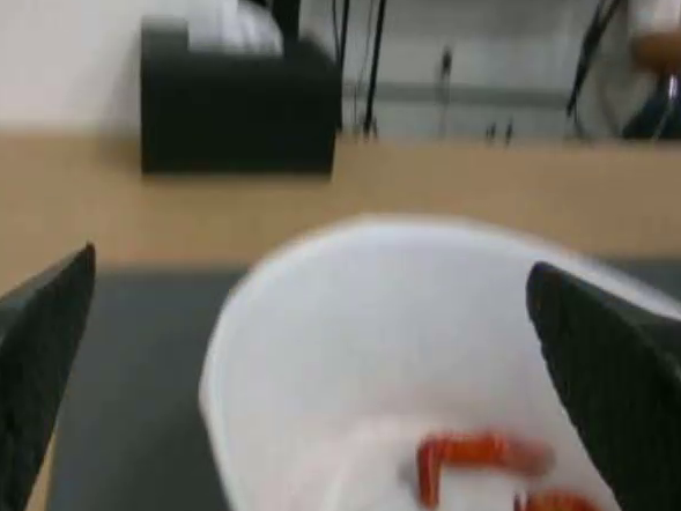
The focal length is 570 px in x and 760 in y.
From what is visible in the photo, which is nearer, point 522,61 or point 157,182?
point 157,182

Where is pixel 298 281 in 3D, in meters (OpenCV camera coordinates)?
(-0.021, 0.009, 0.275)

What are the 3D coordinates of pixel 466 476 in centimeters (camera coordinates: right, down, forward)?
(6.3, 8.5, 29.5)

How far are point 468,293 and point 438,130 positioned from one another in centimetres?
310.8

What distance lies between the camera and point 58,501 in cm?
26.4

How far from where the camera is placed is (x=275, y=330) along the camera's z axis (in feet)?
0.857

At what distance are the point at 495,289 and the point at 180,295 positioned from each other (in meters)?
0.229

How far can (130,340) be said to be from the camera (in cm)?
36.6

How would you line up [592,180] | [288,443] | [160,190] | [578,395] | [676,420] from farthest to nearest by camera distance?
[592,180] > [160,190] > [288,443] > [578,395] > [676,420]

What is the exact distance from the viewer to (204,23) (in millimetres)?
576

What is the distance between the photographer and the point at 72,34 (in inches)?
23.65

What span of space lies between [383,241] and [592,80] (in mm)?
2214

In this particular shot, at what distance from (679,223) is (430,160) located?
275 mm

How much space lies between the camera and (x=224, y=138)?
565mm

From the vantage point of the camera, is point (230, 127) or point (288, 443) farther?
point (230, 127)

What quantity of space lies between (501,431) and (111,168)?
44.0 centimetres

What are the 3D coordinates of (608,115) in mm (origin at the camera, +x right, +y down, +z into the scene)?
(973, -386, 2215)

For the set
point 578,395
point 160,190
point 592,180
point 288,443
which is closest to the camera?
point 578,395

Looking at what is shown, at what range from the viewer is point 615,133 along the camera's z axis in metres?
2.185

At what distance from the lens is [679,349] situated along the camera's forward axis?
0.314 feet

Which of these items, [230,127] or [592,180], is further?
[592,180]

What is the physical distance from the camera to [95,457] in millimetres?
288

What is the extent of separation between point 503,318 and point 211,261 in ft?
0.813
